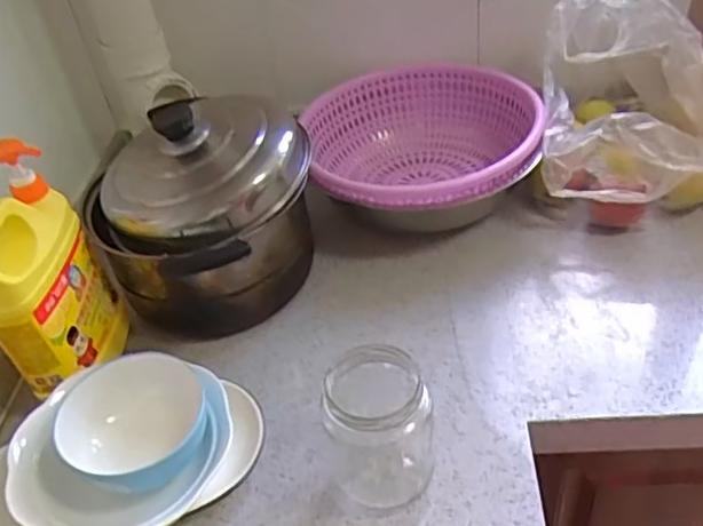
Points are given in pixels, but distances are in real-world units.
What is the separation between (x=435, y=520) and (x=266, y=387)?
22.1 centimetres

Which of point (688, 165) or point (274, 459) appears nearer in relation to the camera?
point (274, 459)

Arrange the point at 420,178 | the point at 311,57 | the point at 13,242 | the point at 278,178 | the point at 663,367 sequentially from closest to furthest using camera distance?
the point at 13,242, the point at 663,367, the point at 278,178, the point at 420,178, the point at 311,57

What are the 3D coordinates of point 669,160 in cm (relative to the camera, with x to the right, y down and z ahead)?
(34.8, -11.2, 76.2)

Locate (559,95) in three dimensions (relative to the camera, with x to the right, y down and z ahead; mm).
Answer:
(257, -208, 862)

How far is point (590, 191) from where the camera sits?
2.643 ft

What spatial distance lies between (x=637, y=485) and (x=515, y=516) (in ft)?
0.769

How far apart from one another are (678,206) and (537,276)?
198mm

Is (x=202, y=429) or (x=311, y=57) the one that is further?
(x=311, y=57)

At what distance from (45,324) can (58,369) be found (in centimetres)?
5.1

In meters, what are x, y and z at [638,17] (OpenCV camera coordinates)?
(0.349, -0.299, 0.847)

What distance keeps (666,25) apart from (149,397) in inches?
28.68

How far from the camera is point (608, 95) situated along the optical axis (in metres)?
0.985

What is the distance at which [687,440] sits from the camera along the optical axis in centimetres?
65.3

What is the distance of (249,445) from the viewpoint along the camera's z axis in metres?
0.632

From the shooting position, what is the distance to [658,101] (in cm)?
94.9

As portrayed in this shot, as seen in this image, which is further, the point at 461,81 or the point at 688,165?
the point at 461,81

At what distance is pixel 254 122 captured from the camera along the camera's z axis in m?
0.768

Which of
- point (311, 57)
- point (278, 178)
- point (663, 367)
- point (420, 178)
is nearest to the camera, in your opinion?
point (663, 367)

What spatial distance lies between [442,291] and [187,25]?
670mm

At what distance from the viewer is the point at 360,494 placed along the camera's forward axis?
0.615 m

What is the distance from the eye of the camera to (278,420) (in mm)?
683

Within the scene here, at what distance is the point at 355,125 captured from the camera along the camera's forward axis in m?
0.981
